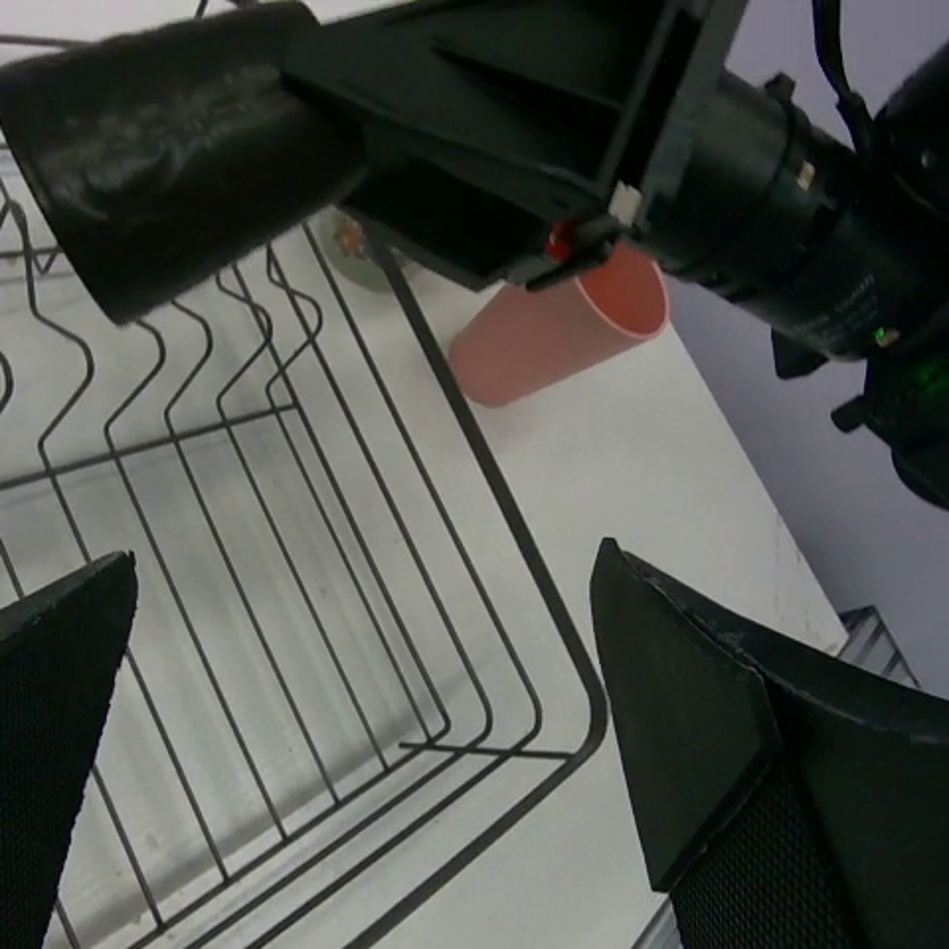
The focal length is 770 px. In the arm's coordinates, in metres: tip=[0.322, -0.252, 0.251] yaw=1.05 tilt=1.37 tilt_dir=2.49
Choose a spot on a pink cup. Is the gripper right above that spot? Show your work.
Pink cup: at (530, 341)
Where the gripper would land: (86, 762)
Offset right in the picture ≈ 0.199 m
Offset up in the picture ≈ 0.249 m
Picture right, in the arm's axes = (cos(yaw), sin(yaw)) = (cos(1.05), sin(1.05)) = (0.498, 0.867)
Picture up, in the arm's axes = (-sin(yaw), cos(yaw)) = (-0.867, 0.498)
Move = offset right · picture right + offset up · picture up = 0.199 · (0.498, 0.867) + 0.249 · (-0.867, 0.498) = (-0.117, 0.297) m
Goal = tip + move = (0.322, -0.252) + (-0.117, 0.297) = (0.205, 0.045) m
Distance to move = √((-0.117)² + 0.297²) = 0.319 m
Lined up (within 0.02 m)? 0.319 ≥ 0.02, so no
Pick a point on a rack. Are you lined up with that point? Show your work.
Rack: at (358, 687)
Where the gripper would land: (86, 762)
Offset right in the picture ≈ 0.131 m
Offset up in the picture ≈ 0.047 m
Picture right, in the arm's axes = (cos(yaw), sin(yaw)) = (cos(1.05), sin(1.05)) = (0.498, 0.867)
Picture up, in the arm's axes = (-sin(yaw), cos(yaw)) = (-0.867, 0.498)
Move = offset right · picture right + offset up · picture up = 0.131 · (0.498, 0.867) + 0.047 · (-0.867, 0.498) = (0.024, 0.137) m
Goal = tip + move = (0.322, -0.252) + (0.024, 0.137) = (0.346, -0.115) m
Distance to move = √(0.024² + 0.137²) = 0.139 m
Lined up (within 0.02 m)? 0.139 ≥ 0.02, so no
